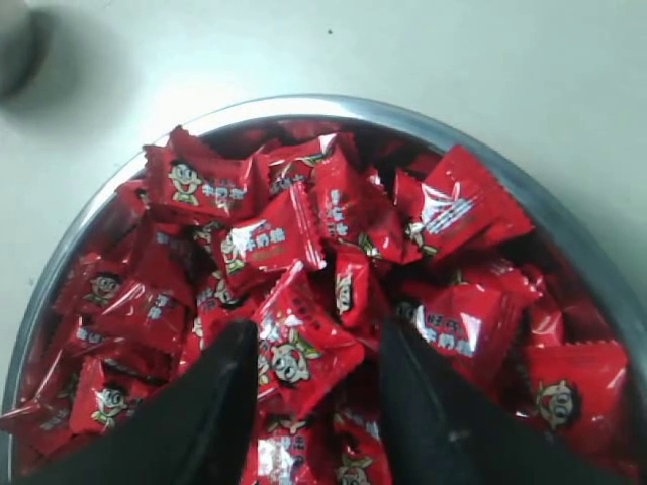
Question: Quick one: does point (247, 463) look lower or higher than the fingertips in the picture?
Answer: Point (247, 463) is lower in the picture.

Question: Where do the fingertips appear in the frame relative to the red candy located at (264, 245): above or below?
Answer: The fingertips appear below the red candy located at (264, 245) in the frame.

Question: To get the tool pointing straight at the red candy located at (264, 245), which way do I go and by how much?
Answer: Shift 1.8 centimetres to the left and 0.8 centimetres up.

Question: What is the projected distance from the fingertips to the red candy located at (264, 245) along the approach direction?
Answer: Close to 4.7 centimetres.

